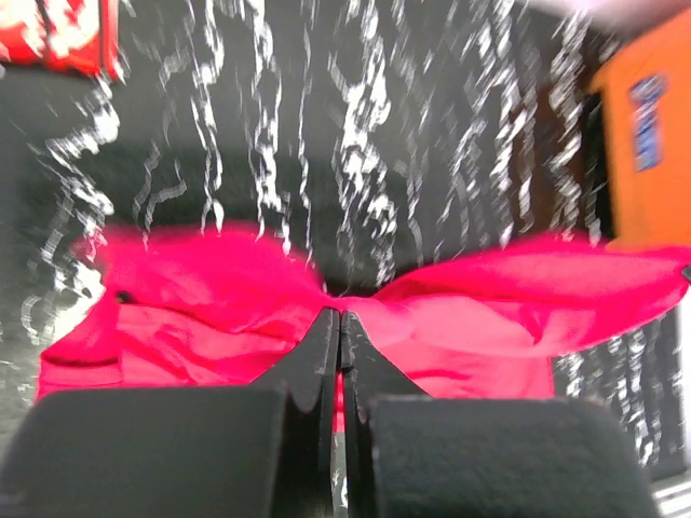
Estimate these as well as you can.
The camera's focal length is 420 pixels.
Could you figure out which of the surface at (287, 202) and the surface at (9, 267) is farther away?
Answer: surface at (287, 202)
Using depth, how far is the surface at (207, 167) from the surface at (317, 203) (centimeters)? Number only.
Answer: 11.9
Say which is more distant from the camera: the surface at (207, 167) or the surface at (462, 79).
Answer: surface at (462, 79)
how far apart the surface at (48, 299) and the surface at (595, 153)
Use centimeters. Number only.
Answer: 72.9
